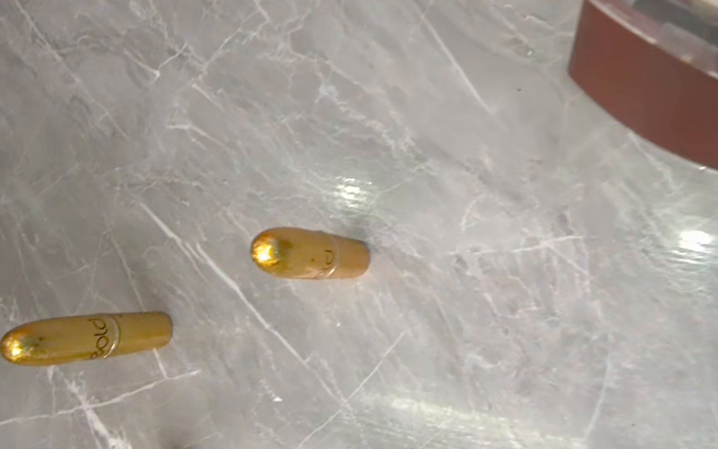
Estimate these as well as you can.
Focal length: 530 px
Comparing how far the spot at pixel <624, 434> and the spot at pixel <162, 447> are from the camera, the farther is the spot at pixel <162, 447>.
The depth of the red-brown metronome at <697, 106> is 16.7 cm.
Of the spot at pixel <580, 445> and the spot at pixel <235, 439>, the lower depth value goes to the spot at pixel <580, 445>.
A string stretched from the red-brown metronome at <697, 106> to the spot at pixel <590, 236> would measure 7.1 cm.
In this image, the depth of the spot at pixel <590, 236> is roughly 22.0 cm.
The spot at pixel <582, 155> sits 22.5 cm from the camera.
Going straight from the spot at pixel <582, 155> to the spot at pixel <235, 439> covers 21.5 cm.
